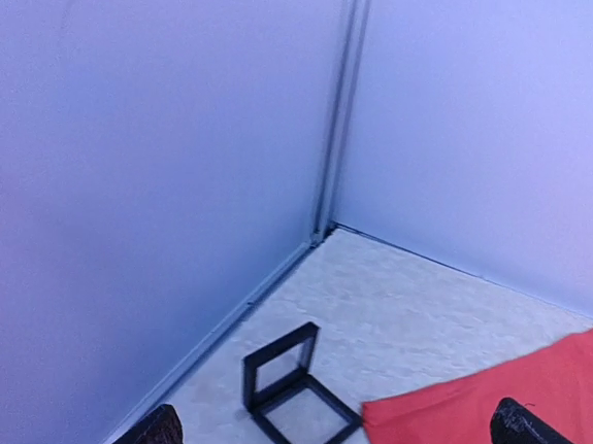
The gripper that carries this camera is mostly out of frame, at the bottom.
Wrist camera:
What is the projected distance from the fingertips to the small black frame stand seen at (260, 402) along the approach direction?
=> Around 13.9cm forward.
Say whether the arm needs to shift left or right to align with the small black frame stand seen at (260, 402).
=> Easy: left.
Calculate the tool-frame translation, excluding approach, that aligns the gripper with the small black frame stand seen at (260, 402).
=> It's 6.1cm left and 16.0cm down.
